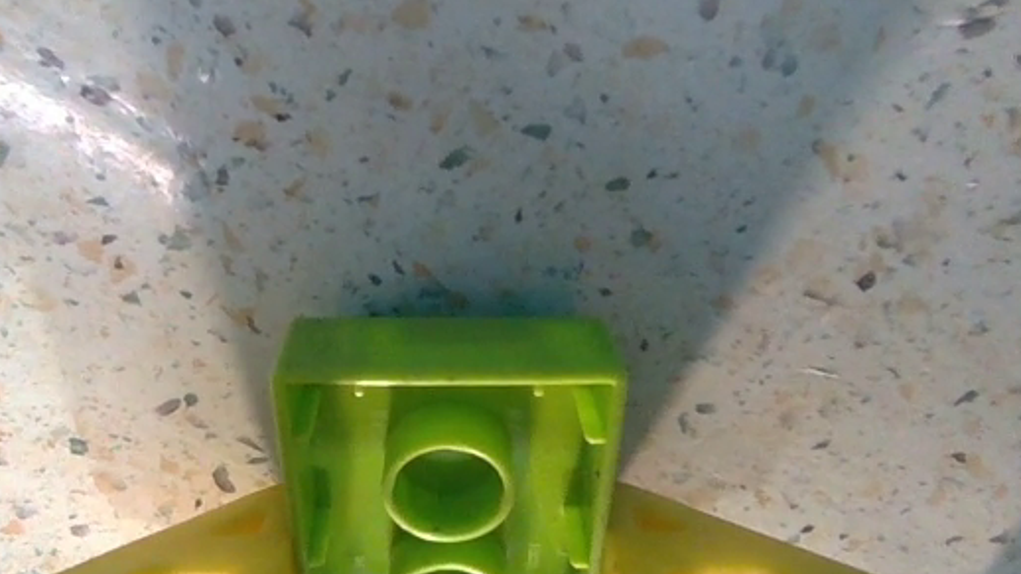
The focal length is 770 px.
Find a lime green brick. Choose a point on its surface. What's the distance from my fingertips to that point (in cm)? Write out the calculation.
Where the fingertips would meet: at (449, 527), depth ≈ 9.3 cm
Lime green brick: at (450, 444), depth ≈ 7.2 cm
Forward = object depth - fingertip depth = 7.2 - 9.3 = -2.1 cm
Right of the fingertips ≈ 0.0 cm
Down from the fingertips ≈ -1.6 cm
Distance = √(forward² + right² + down²) = √((-2.1)² + 0.0² + (-1.6)²) = 2.6 cm
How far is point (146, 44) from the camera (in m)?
0.07
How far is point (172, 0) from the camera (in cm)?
6.8
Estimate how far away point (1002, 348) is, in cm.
8.6
